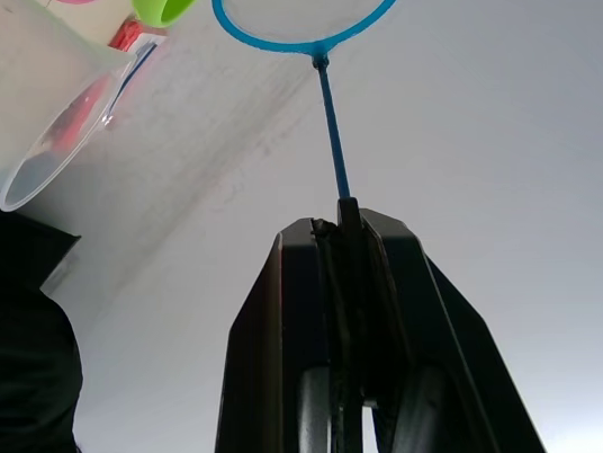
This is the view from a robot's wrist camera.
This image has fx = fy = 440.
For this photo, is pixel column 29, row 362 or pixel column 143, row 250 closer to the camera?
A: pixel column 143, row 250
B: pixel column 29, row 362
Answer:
B
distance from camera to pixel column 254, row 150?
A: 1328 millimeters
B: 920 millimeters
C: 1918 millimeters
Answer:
B
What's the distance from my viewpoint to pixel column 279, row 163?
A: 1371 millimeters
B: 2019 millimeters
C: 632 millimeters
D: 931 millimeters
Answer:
D
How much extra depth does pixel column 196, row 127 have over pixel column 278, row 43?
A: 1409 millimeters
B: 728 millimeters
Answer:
B
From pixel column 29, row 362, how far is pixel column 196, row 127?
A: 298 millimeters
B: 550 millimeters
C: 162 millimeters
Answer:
B
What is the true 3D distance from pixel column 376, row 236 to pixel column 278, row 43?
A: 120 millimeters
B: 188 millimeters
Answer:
A
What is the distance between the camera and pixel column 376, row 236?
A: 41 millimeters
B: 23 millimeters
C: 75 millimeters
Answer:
C
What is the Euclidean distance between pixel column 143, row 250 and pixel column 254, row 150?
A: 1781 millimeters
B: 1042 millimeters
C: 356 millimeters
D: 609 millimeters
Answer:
C
